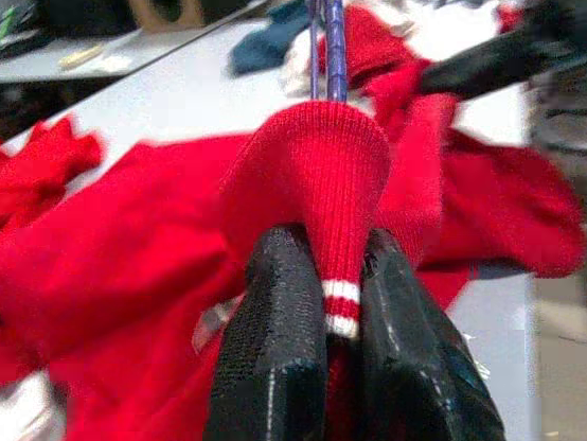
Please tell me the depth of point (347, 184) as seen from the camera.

7.4 cm

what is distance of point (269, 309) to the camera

6.1 cm

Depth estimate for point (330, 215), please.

7.1 cm

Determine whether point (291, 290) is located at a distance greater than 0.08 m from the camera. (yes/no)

No

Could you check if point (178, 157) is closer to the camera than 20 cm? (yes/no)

No

